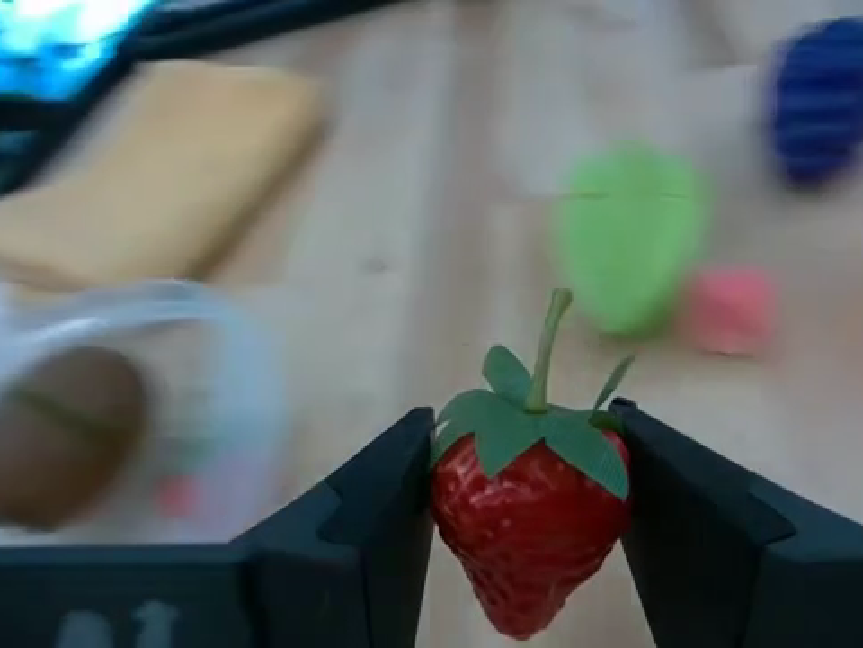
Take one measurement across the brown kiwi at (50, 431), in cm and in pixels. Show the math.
Physical span ≈ 4.6 cm
Edge pixels: (7, 388), (108, 490)
Span in the image = √((108 - 7)² + (490 - 388)²) = 144 px
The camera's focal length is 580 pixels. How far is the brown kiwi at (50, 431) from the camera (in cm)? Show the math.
Depth = focal length × physical span / span in the image = 580 × 4.6 / 144 = 18.5 cm
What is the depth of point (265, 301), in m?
0.271
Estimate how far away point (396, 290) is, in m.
0.253
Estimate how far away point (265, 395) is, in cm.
17.7
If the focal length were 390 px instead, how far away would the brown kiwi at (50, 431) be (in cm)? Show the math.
Depth = focal length × physical span / span in the image = 390 × 4.6 / 144 = 12.5 cm
